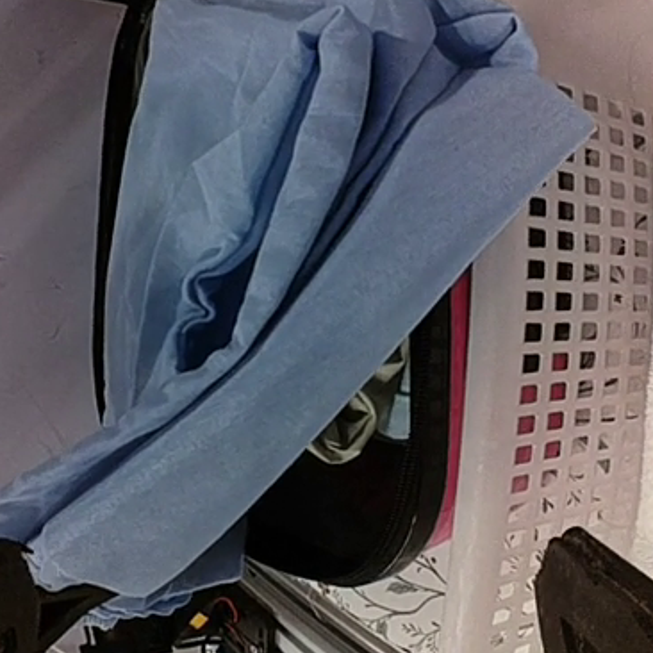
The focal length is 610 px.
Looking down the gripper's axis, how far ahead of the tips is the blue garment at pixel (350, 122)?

The blue garment at pixel (350, 122): 7.5 centimeters.

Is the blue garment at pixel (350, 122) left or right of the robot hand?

It's right for the blue garment at pixel (350, 122).

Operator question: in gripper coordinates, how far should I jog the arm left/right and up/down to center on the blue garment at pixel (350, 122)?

Shift 1.5 centimeters to the right and 5.9 centimeters up.

